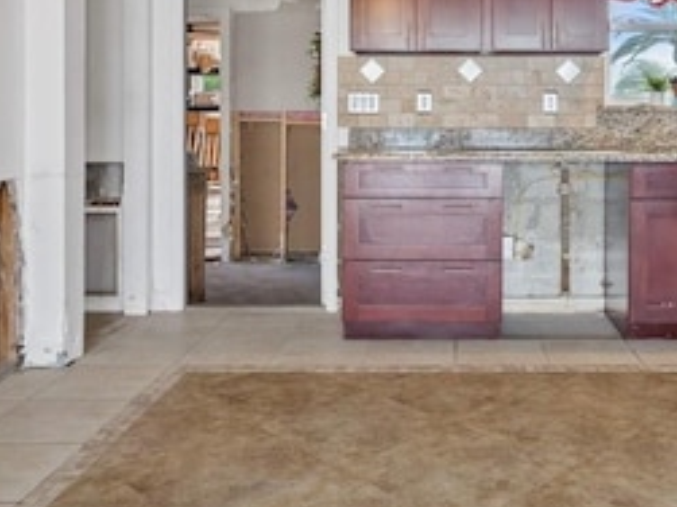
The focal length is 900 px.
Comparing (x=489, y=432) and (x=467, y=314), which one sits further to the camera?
(x=467, y=314)

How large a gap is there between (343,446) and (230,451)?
36 cm

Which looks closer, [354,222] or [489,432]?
[489,432]

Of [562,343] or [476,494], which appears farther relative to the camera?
[562,343]

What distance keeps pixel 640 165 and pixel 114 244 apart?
9.55 feet

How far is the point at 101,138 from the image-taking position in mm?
5293

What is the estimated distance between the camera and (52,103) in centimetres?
398

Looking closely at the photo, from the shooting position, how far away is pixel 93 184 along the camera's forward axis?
208 inches

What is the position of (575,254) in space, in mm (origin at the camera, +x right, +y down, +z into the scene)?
(1343, 4, 5037)

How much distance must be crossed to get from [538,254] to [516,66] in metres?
1.07

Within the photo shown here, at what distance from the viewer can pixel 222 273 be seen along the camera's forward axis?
6.65 m

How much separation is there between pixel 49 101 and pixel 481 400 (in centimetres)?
221

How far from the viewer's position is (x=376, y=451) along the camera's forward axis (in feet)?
9.85

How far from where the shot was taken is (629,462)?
2826mm

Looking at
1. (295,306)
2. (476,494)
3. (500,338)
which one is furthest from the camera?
(295,306)

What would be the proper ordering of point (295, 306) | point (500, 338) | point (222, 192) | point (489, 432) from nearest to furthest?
point (489, 432) → point (500, 338) → point (295, 306) → point (222, 192)

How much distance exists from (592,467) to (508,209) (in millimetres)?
2424

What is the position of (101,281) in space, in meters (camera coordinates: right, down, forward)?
(-1.32, 0.14, 5.30)

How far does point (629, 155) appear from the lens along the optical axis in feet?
13.7

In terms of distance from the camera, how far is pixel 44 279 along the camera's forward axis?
409 cm

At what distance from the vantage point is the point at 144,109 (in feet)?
16.6

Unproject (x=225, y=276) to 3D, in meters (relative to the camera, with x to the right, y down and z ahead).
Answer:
(-0.78, 0.14, 6.52)

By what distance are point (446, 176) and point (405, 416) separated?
4.58 feet
